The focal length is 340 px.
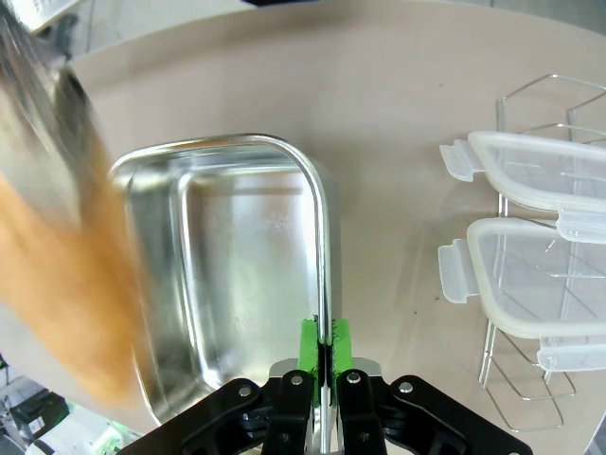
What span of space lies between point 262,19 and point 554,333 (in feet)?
1.254

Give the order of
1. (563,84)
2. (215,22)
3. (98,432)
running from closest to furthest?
(563,84) → (215,22) → (98,432)

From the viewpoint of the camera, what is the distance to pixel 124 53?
1.187ft

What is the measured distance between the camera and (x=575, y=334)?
0.155 meters

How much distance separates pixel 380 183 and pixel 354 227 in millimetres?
50

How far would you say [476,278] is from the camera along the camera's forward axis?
8.30 inches

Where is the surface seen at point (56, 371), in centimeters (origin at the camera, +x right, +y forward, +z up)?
(-46.8, 50.0, -25.4)

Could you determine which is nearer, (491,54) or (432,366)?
(491,54)

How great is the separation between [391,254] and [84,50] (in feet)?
6.166

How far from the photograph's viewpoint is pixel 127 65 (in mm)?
363

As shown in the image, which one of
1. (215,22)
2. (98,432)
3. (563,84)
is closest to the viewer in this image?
(563,84)

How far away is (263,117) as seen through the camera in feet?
1.100

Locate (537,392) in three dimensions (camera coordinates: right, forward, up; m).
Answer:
(0.277, 0.310, -0.184)

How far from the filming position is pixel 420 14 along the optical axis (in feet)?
0.920

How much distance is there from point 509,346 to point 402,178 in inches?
8.48

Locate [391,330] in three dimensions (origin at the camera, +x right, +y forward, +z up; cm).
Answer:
(9.2, 34.1, -9.7)

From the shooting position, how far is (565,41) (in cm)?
24.3

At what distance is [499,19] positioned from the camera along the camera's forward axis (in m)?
0.261

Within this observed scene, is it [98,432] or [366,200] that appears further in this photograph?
[98,432]

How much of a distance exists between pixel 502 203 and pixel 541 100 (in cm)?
11.5

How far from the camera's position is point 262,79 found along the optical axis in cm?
32.9

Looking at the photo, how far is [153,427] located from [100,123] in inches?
18.03

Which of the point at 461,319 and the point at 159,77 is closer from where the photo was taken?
the point at 461,319
